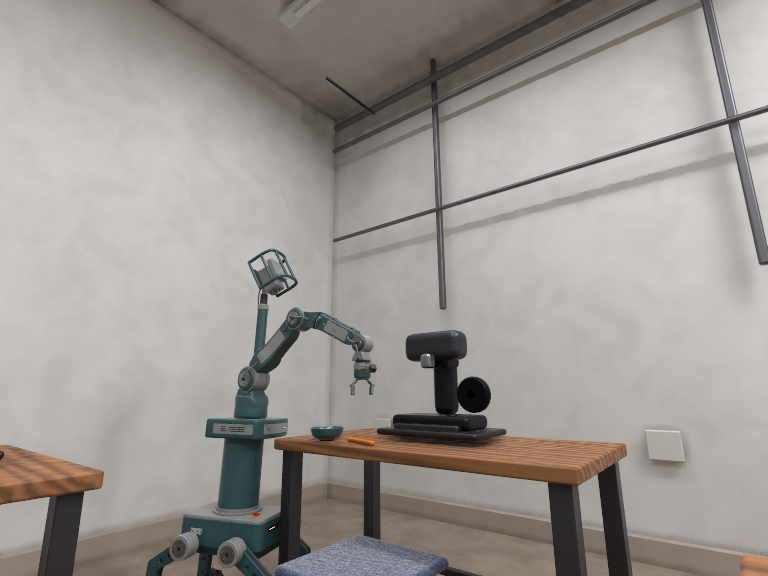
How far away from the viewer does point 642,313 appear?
271.6 centimetres

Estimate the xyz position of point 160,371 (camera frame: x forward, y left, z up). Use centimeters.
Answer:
(305.2, 158.6, -59.3)

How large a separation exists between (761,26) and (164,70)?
13.488 feet

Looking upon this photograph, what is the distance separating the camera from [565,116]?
10.710 feet

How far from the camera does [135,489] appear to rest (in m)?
2.817

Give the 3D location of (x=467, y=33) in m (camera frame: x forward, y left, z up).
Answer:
(3.772, -0.732, 2.232)

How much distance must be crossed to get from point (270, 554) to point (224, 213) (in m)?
2.569

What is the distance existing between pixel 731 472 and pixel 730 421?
267 mm

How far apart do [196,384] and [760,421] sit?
3546 mm

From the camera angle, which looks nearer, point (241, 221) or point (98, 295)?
point (98, 295)

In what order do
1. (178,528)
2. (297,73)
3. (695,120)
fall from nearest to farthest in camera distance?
(695,120) < (178,528) < (297,73)

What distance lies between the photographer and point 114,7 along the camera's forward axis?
125.48 inches

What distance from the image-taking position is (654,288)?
2699 mm

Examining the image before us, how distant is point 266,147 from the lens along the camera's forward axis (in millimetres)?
4130

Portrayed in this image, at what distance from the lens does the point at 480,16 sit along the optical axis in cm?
360.2

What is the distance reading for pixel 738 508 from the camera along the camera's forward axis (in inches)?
89.74

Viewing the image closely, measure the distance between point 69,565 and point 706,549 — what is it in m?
2.844

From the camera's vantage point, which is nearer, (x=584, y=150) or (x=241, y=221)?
(x=584, y=150)

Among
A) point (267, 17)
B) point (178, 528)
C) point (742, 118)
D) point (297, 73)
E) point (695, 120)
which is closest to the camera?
point (742, 118)

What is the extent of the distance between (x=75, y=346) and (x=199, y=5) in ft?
9.187

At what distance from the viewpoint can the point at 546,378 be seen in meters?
3.010

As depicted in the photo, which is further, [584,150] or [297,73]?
[297,73]

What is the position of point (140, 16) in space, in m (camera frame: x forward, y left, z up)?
(3.335, 1.888, 2.105)
